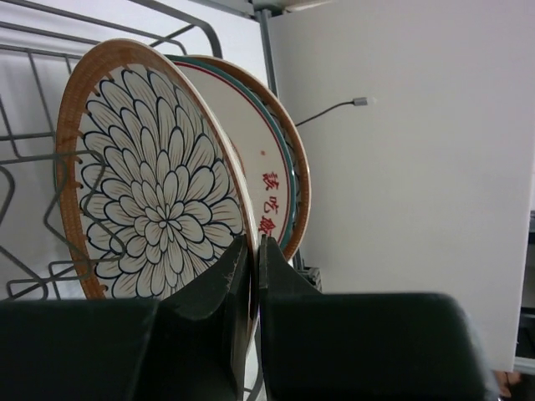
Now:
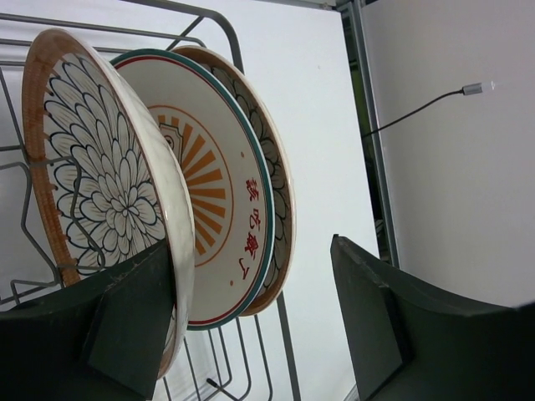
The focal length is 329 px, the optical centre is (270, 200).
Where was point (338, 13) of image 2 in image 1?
[258, 23]
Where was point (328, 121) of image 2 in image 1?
hidden
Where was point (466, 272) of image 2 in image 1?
[354, 250]
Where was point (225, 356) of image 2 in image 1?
hidden
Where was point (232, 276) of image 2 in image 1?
hidden
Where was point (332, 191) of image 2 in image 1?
hidden
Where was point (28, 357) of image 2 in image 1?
on the gripper
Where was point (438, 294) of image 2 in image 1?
on the gripper
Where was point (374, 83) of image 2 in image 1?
[279, 88]
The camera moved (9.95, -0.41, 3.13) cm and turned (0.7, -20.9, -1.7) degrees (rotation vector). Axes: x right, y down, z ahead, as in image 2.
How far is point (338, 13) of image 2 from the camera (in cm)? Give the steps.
In image 1: (258, 23)
Lens distortion: small
With the camera's turn undone = (258, 23) rotated by (-0.7, 20.9, 1.7) degrees = (387, 20)
Shift in x = 387 - 338 = 49 px
Pixels from centre = 387 - 270 = 117 px
Depth = (focal length · move right - pixels from centre · move ahead) / shift = (329 · 9.95 - 117 · 3.13) / 49 = (3273.55 - 366.21) / 49 = 2907.34 / 49 = 59.3 cm
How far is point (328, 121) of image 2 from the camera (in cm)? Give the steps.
In image 1: hidden, so can't triangulate
Depth by eye ≈ 57.2 cm
